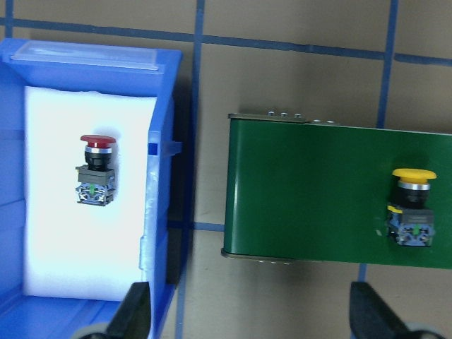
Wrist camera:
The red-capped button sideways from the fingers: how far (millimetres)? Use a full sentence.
Compared with the fingertips, the red-capped button sits off to the side by 154 mm to the left.
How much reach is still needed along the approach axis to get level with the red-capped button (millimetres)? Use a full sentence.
The remaining forward travel before the fingers are even with the red-capped button is 207 mm.
